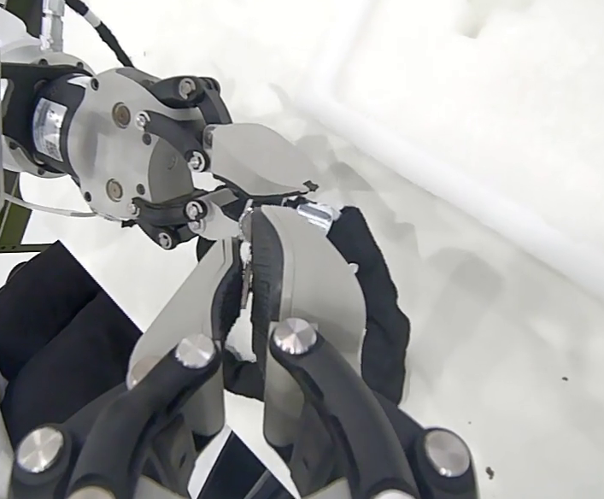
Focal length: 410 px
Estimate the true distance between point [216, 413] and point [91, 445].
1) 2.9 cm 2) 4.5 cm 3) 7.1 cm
1) 2.9 cm

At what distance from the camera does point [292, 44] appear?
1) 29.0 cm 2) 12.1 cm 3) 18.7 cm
1) 29.0 cm

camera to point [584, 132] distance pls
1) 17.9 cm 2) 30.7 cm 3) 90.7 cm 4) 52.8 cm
1) 17.9 cm

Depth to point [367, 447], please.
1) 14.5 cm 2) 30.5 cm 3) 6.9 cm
3) 6.9 cm

